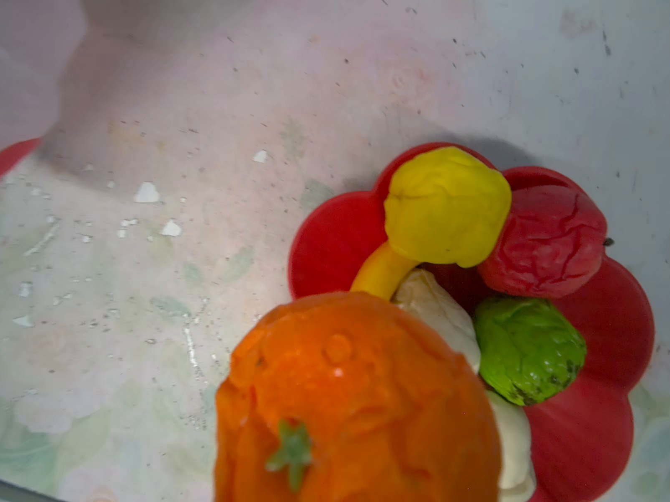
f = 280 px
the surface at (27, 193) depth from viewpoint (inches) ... 9.8
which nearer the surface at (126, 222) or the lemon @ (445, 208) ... lemon @ (445, 208)
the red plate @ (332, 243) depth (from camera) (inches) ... 8.1
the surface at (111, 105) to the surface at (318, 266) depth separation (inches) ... 1.9
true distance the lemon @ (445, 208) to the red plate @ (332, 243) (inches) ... 3.3
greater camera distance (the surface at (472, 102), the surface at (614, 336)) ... surface at (472, 102)
